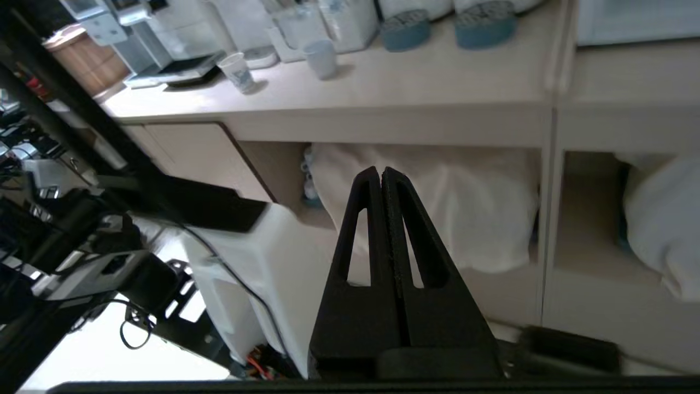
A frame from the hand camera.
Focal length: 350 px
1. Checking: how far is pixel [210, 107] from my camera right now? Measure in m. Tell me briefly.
The camera is separated from pixel [210, 107] by 1.01 m.
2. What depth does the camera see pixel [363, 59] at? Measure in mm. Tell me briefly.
The range from the camera to pixel [363, 59] is 884 mm.
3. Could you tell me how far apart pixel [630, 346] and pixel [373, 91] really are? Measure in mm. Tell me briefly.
Going straight from pixel [630, 346] to pixel [373, 91] covers 983 mm.
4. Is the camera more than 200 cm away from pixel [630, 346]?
No
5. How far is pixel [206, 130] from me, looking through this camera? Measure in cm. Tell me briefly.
The distance between the lens and pixel [206, 130] is 105 cm.
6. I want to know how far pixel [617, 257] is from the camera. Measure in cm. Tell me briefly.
Measured from the camera, pixel [617, 257] is 84 cm away.
